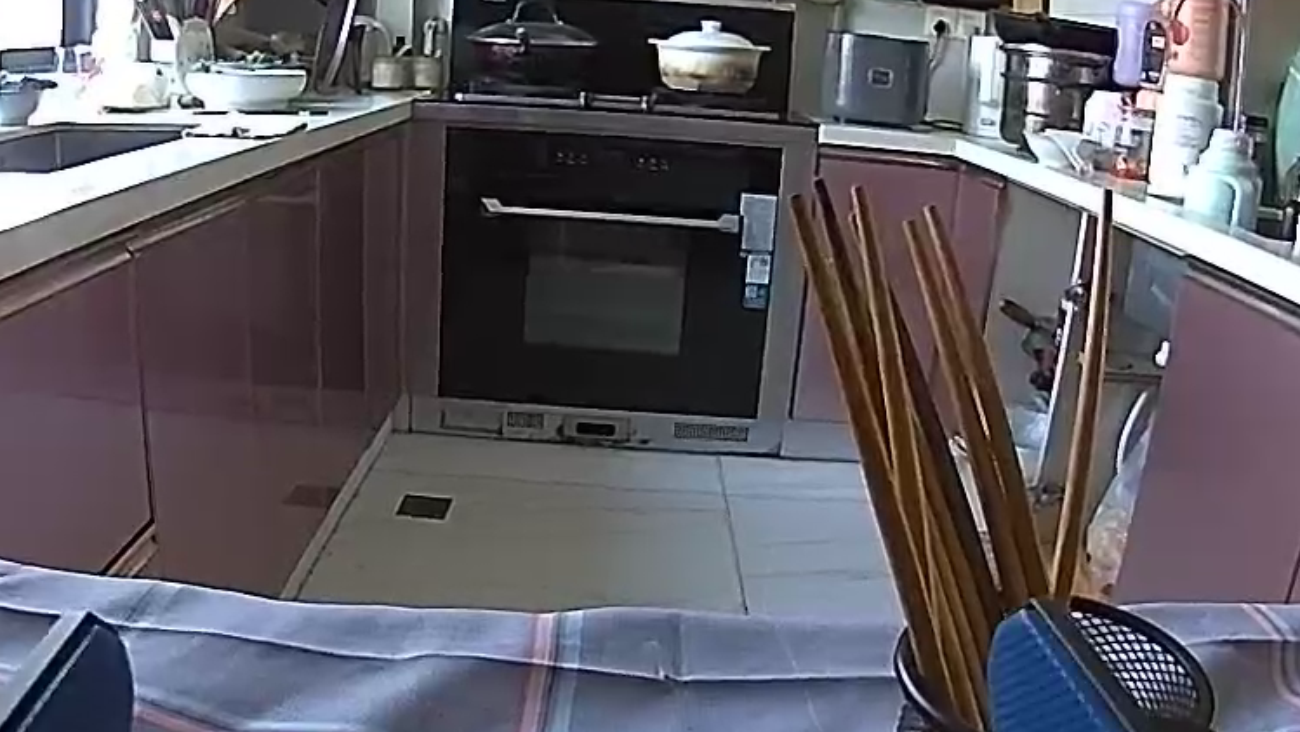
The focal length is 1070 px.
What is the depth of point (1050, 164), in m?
1.823
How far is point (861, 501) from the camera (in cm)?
230.5
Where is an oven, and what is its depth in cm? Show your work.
Location: (612, 277)
Edges: (600, 443), (623, 113)
Apparent size = sqrt((623 - 600)**2 + (443 - 113)**2) = 331 px
Real size ~ 78.3 cm
Distance = focal length * real size / apparent size = 1070 * 78.3 / 331 = 253.1 cm
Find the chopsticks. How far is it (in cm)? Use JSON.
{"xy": [934, 442], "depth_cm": 26.4}
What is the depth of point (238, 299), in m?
1.391
